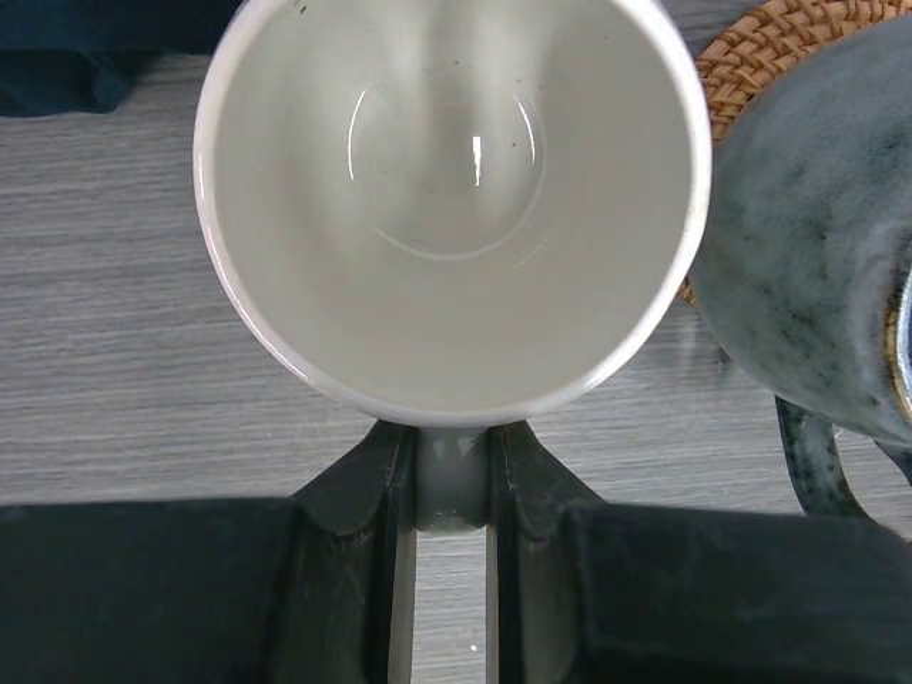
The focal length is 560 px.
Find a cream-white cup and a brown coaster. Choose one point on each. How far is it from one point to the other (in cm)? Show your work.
Cream-white cup: at (453, 193), depth ≈ 14.4 cm
Brown coaster: at (784, 32), depth ≈ 15.9 cm
Gap in the image plane ≈ 10.8 cm
Depth gap = 15.9 − 14.4 = 1.5 cm
Distance = √(gap in the image plane² + depth gap²) = √(10.8² + 1.5²) = 10.9 cm
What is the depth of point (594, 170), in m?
0.116
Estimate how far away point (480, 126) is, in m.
0.138
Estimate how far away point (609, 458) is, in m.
0.210
